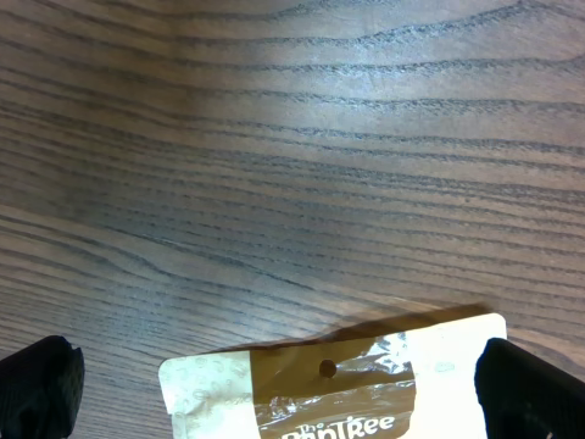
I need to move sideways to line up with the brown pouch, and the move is two inches to the right.
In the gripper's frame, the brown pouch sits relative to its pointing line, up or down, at three inches down.
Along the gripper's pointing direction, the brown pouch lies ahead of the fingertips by two inches.
